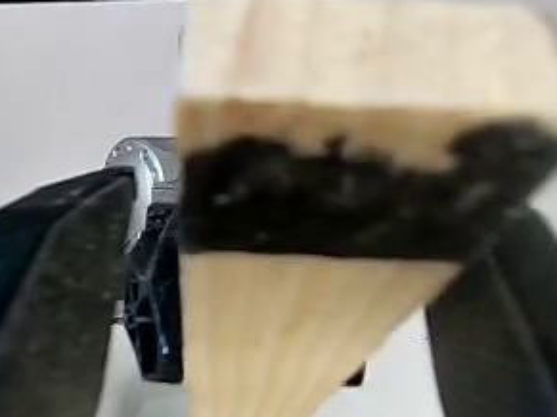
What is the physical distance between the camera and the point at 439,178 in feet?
0.196

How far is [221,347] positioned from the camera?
0.319 ft

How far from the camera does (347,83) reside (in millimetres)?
54

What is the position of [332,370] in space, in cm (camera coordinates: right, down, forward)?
(1.0, 2.8, 10.6)

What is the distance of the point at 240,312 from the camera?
0.084 m

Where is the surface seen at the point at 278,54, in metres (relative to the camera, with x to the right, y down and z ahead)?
(0.000, -0.015, 0.055)

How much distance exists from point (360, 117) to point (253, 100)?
10 mm

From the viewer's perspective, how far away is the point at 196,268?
0.073m

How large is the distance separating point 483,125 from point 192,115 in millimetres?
28

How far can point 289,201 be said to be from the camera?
61 mm

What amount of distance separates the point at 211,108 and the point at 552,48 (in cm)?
3.5

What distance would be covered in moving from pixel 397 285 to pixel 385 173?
0.86 inches

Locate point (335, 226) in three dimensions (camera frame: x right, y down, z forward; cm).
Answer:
(0.6, 0.2, 6.4)

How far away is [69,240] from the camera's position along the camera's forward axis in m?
0.075

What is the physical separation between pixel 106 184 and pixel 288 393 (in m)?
0.058

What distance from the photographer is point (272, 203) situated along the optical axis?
6.1cm

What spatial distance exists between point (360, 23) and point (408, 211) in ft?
0.067

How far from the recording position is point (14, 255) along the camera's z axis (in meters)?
0.069
